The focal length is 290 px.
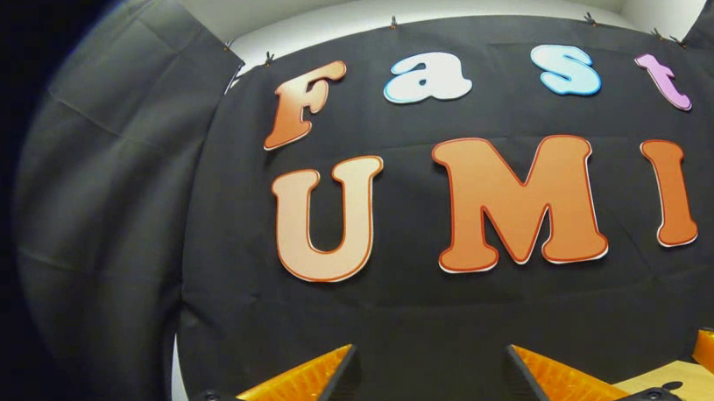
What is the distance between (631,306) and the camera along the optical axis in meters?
0.362

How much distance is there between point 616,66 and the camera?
0.551 meters

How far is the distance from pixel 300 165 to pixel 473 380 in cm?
73.0

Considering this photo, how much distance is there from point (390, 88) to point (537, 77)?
16.89 inches

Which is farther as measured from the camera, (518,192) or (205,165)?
(205,165)

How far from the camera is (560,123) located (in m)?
0.541

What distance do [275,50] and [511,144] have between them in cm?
117.5

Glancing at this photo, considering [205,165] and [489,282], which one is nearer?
[489,282]

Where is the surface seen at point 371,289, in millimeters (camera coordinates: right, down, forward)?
(26, 214, 570)

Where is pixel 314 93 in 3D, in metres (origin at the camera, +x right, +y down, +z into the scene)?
(-0.158, -0.393, 0.852)

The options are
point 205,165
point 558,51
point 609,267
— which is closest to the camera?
point 609,267

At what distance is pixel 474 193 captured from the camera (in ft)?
1.811

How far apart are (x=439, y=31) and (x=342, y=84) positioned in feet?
1.346

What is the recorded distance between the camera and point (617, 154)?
1.528 ft

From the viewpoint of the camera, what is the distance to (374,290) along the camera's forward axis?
56.7 centimetres

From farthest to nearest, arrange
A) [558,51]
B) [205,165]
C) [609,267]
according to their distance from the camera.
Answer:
[205,165]
[558,51]
[609,267]

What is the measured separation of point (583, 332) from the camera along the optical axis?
1.284 ft

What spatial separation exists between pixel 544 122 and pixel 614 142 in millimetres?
210

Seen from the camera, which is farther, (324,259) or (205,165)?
(205,165)

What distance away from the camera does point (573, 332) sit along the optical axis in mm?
401

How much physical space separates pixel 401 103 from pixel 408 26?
470 mm

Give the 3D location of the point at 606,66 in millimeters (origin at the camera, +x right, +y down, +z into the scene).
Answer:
(780, -568, 560)

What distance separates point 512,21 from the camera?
2.371ft
